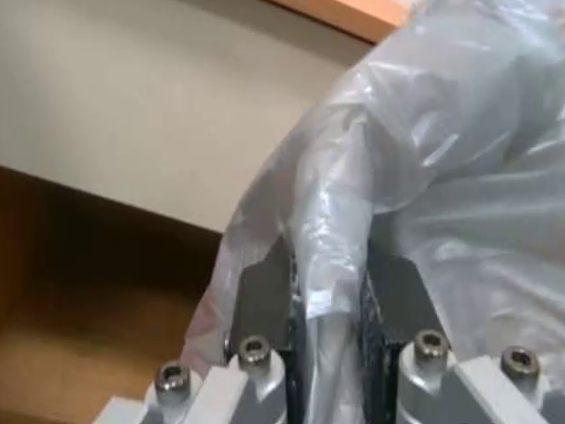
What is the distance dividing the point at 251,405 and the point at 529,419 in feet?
0.168

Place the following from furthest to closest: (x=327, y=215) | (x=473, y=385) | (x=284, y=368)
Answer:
1. (x=327, y=215)
2. (x=284, y=368)
3. (x=473, y=385)

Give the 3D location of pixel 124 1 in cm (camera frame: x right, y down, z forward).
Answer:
(-11.1, -11.1, 30.7)

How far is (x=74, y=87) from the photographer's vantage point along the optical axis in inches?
12.82

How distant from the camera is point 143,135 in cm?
34.1

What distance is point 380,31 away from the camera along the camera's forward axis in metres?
0.311

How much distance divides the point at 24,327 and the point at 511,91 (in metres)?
0.557

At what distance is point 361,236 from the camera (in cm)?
12.6

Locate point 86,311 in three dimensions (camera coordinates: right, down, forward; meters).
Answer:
(-0.258, 0.099, 0.568)

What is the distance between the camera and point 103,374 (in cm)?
51.1

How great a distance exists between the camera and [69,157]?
34.4 centimetres

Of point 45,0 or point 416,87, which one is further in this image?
point 45,0

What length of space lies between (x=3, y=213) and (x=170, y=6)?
0.920 ft

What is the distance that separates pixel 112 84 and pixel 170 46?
0.050 m

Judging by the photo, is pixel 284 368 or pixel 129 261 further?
pixel 129 261

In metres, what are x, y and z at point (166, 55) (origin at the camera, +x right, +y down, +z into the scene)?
(-0.085, -0.086, 0.321)

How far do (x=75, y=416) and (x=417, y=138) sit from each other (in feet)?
1.504

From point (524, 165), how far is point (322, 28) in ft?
0.620

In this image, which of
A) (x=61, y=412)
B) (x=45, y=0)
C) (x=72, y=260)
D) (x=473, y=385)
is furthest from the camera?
(x=72, y=260)

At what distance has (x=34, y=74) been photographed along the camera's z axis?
321mm

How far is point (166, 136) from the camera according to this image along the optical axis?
1.122 ft

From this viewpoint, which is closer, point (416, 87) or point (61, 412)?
point (416, 87)

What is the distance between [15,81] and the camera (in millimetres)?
322
